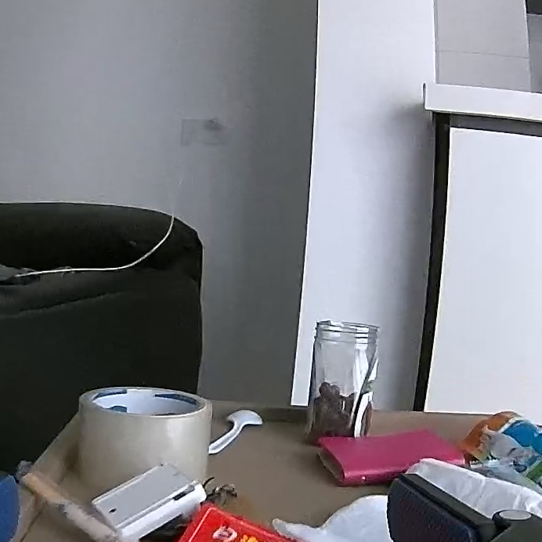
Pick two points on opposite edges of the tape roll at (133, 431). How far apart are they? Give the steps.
Physical size ≈ 8.6 cm
Edges: (80, 439), (209, 439)
Size in pixels = 209 - 80 = 129 px
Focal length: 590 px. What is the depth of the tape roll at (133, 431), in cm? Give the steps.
Distance from the camera = focal length * physical size / size in pixels = 590 * 8.6 / 129 = 39.3 cm
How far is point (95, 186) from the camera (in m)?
1.93
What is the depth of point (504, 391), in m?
0.95
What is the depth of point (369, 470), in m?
0.40
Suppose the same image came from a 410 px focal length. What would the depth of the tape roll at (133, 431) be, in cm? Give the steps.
Distance from the camera = focal length * physical size / size in pixels = 410 * 8.6 / 129 = 27.3 cm
